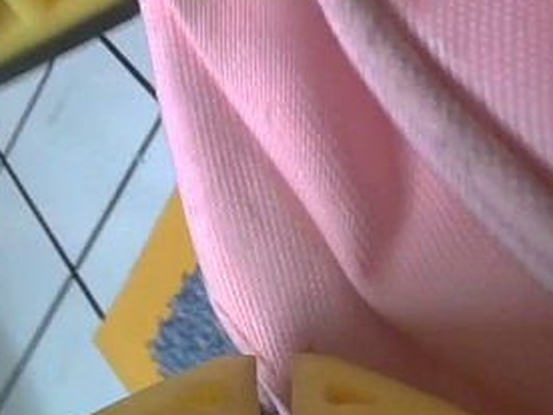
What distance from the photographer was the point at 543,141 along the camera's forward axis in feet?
0.246

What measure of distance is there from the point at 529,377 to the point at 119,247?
316 millimetres

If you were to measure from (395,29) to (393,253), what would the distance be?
0.025 meters

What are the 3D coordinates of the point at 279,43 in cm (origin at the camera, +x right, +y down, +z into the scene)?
(0.0, -1.9, 9.0)

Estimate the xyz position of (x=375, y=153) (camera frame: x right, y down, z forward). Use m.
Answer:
(0.011, -0.006, 0.089)

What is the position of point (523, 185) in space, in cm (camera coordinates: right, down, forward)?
(2.4, -0.2, 7.6)

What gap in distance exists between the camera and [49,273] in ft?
1.369

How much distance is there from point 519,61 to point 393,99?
0.043 feet

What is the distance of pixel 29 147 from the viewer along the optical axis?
442mm

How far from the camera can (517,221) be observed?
0.077m

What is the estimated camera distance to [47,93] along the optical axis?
1.435 feet

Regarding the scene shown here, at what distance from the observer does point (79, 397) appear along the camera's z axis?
39.0cm

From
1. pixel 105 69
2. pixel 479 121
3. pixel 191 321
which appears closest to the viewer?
pixel 479 121

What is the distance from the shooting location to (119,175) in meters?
0.388

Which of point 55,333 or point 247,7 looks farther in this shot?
point 55,333

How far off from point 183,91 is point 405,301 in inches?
1.40

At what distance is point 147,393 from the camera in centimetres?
8.3

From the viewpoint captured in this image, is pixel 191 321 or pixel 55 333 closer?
pixel 191 321

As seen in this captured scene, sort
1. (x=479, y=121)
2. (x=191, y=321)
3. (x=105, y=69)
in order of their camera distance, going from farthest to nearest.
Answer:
1. (x=105, y=69)
2. (x=191, y=321)
3. (x=479, y=121)

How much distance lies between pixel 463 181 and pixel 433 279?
1.3 cm

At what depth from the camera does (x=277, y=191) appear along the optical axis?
9.3 centimetres
